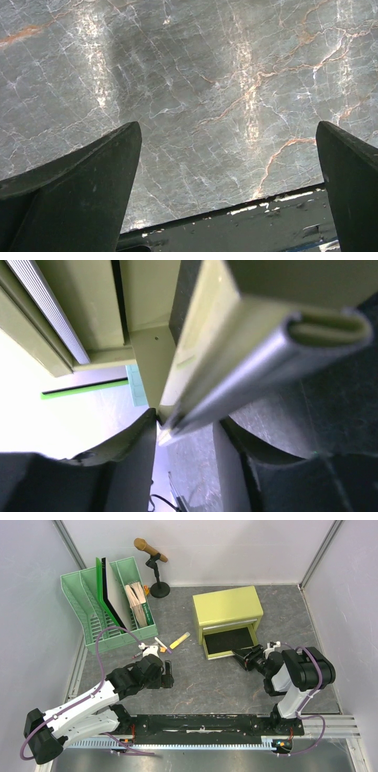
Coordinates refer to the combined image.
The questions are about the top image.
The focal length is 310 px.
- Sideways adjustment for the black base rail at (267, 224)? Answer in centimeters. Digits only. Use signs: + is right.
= 3.4
